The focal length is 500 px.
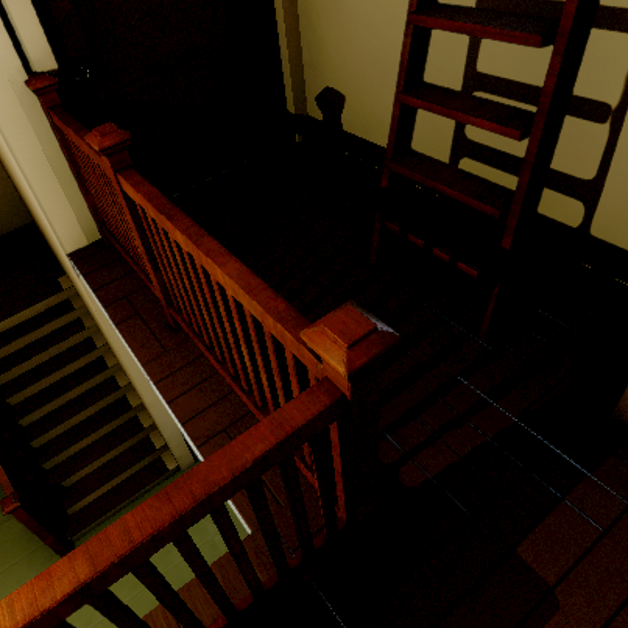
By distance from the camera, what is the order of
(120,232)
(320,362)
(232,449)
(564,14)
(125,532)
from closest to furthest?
(125,532), (232,449), (320,362), (564,14), (120,232)

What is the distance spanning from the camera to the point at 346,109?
3418 mm

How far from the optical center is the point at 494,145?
2.68 meters

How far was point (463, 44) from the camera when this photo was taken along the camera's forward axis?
98.4 inches

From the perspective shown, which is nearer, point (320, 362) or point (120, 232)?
point (320, 362)

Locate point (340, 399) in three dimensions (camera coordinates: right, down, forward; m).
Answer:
(0.05, 0.18, 1.09)

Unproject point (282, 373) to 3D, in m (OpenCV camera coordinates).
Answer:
(-0.11, 0.18, 1.55)

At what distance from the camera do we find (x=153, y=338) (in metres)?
2.53

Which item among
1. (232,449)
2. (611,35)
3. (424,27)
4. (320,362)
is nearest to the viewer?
(232,449)

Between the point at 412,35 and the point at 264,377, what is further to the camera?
the point at 412,35

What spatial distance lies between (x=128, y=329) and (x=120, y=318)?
0.36 ft

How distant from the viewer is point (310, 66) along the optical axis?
3.47 m

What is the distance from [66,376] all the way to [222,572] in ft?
13.5

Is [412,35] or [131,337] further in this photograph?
[131,337]

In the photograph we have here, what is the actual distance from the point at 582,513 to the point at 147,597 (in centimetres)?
403

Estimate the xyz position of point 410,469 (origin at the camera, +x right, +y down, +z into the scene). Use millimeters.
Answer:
(346, 580, 1969)

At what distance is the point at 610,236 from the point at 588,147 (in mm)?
434

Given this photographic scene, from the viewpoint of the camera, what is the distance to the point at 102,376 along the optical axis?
5.19m

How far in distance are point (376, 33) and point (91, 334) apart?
4156 mm

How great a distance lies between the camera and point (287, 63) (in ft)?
11.3

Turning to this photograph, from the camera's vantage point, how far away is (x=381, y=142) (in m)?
3.33

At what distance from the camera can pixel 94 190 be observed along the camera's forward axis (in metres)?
2.67

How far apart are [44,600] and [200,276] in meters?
1.08
